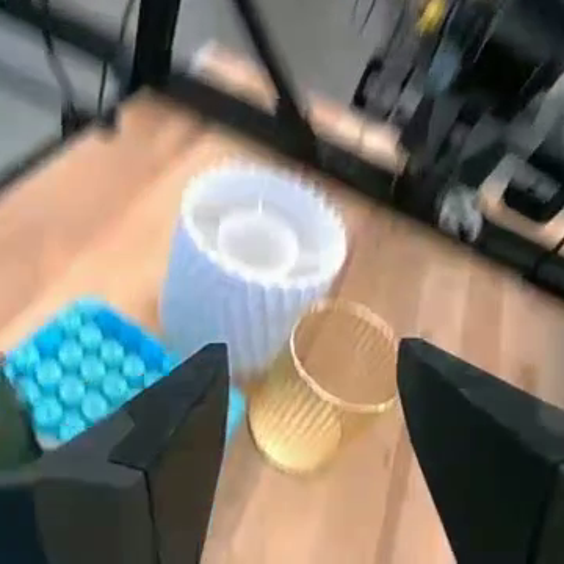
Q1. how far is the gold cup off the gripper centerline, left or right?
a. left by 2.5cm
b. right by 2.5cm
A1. b. right by 2.5cm

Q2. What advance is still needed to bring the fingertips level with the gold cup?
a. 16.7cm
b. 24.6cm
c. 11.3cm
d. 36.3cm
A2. a. 16.7cm

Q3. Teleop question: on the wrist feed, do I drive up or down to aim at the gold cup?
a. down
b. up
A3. a. down

